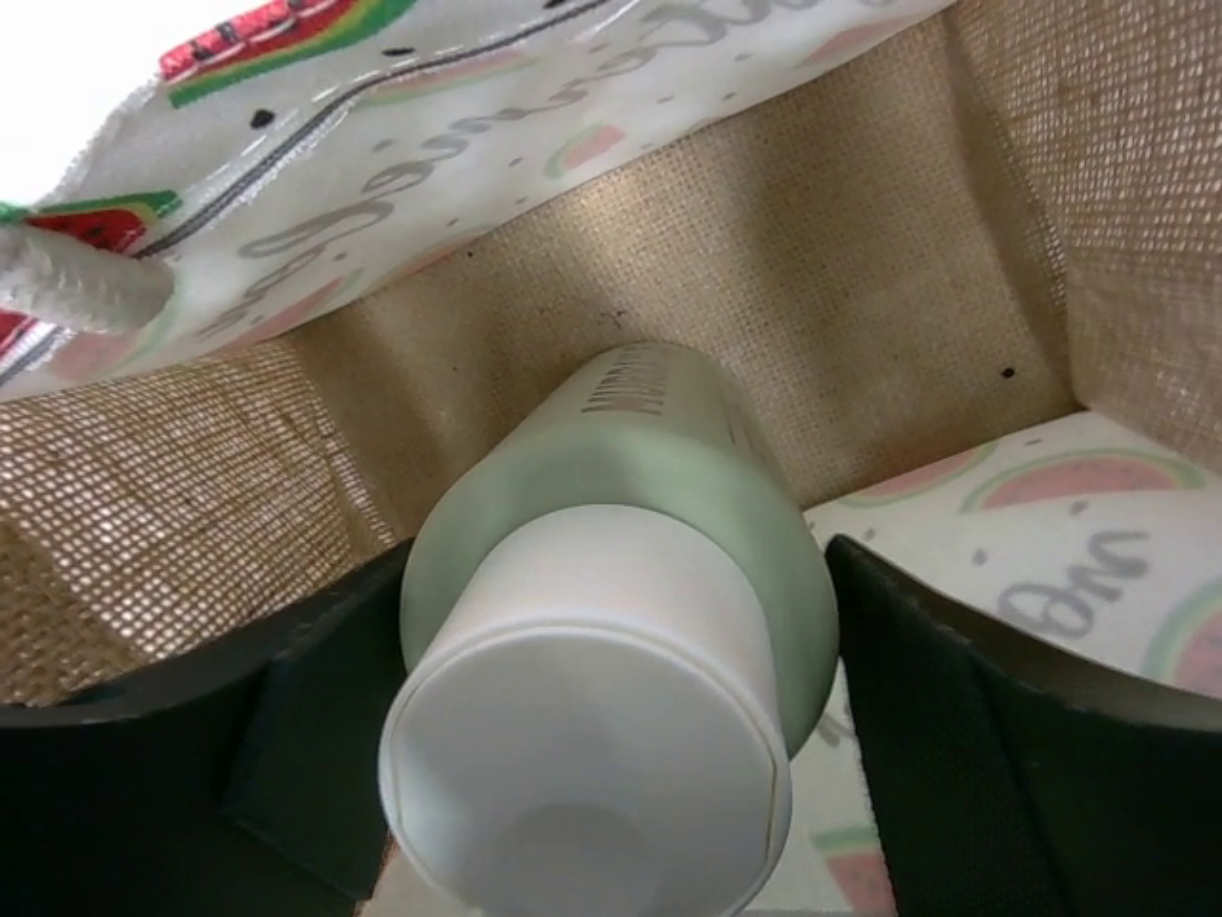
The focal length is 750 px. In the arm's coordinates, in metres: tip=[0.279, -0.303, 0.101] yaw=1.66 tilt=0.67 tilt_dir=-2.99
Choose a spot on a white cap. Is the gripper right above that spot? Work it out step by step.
White cap: pixel (583, 763)
Going straight down, the gripper lands at: (625, 555)
Gap right in the image ≈ 0.000 m
Gap up in the image ≈ 0.002 m
Image right, in the arm's axes = (cos(yaw), sin(yaw)) = (cos(1.66), sin(1.66)) = (-0.089, 0.996)
Image up, in the arm's axes = (-sin(yaw), cos(yaw)) = (-0.996, -0.089)
Move = gap right · image right + gap up · image up = 0.000 · (-0.089, 0.996) + 0.002 · (-0.996, -0.089) = (-0.002, 0.000) m
Target = tip + move = (0.279, -0.303) + (-0.002, 0.000) = (0.277, -0.303) m
Length of the move = √((-0.002)² + 0.000²) = 0.002 m
Lined up (within 0.02 m)? 0.002 < 0.02, so yes
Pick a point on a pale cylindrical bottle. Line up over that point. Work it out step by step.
Pale cylindrical bottle: pixel (621, 606)
Going straight down, the gripper lands at: (625, 555)
Gap right in the image ≈ 0.005 m
Gap up in the image ≈ 0.019 m, ignoring height (the point only appears below the landing spot because of the viewpoint)
Image right, in the arm's axes = (cos(yaw), sin(yaw)) = (cos(1.66), sin(1.66)) = (-0.089, 0.996)
Image up, in the arm's axes = (-sin(yaw), cos(yaw)) = (-0.996, -0.089)
Move = gap right · image right + gap up · image up = 0.005 · (-0.089, 0.996) + 0.019 · (-0.996, -0.089) = (-0.019, 0.003) m
Target = tip + move = (0.279, -0.303) + (-0.019, 0.003) = (0.260, -0.300) m
Length of the move = √((-0.019)² + 0.003²) = 0.019 m
Lined up before the move (within 0.02 m)? 0.019 < 0.02, so yes
